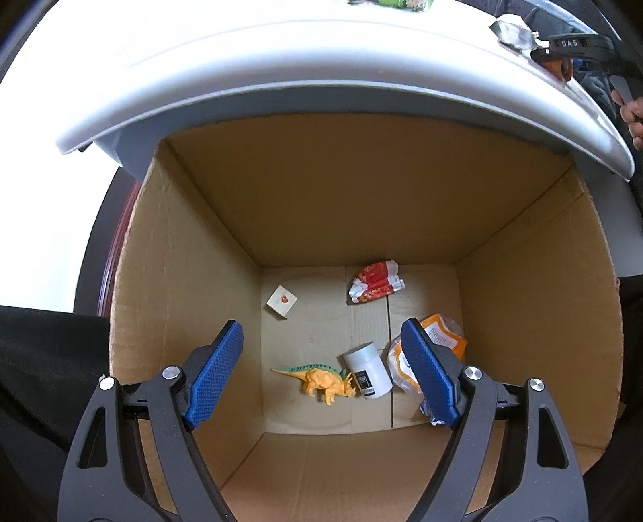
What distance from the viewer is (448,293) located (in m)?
0.360

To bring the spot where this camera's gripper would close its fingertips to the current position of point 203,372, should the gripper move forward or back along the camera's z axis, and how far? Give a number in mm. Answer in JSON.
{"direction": "back", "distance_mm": 56}

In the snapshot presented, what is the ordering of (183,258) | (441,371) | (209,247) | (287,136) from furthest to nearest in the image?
1. (209,247)
2. (183,258)
3. (287,136)
4. (441,371)

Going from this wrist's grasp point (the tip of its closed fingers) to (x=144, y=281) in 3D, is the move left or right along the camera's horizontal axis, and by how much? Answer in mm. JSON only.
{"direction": "left", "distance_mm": 99}

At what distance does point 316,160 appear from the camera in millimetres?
146

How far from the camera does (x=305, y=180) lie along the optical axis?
0.166 meters

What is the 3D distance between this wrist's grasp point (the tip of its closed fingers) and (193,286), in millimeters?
109

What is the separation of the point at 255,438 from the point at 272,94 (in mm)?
388

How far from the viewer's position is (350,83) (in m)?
0.088

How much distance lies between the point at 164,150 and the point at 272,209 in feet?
0.343

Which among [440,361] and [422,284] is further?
[422,284]

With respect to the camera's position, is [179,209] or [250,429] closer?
[179,209]

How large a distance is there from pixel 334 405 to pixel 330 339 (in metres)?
0.104

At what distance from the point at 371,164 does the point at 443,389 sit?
0.136 m

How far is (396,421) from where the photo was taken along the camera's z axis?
1.014 ft

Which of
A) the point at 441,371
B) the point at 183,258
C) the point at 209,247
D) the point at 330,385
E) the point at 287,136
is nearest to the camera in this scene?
the point at 441,371

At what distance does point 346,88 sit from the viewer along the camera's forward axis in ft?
0.298

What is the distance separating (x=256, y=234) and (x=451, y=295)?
312mm

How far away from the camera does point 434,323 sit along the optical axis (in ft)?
1.093

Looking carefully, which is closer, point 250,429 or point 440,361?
point 440,361

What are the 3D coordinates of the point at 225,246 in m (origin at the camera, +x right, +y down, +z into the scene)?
(-0.098, -0.015, 0.236)

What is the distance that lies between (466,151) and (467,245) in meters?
0.204

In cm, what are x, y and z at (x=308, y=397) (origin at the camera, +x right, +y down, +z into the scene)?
(-2.1, 20.3, 32.5)

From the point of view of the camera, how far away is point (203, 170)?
0.143 meters

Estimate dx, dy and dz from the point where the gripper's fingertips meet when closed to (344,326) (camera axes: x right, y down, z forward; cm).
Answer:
(3.3, 6.1, 22.3)

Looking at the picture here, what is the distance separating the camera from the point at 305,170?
0.510ft

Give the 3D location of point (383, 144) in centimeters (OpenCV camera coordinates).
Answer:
(3.6, -6.9, 13.0)
